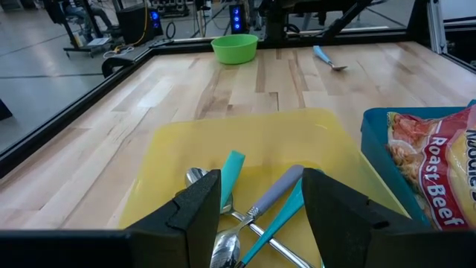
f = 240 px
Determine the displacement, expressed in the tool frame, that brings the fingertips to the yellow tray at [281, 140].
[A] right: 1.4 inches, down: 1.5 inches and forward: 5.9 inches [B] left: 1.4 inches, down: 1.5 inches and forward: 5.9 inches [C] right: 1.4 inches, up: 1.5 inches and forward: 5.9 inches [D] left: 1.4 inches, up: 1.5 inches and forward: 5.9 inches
[A]
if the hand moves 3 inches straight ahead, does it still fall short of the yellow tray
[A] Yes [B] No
[A]
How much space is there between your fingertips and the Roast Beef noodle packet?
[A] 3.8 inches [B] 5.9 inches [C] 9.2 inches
[B]
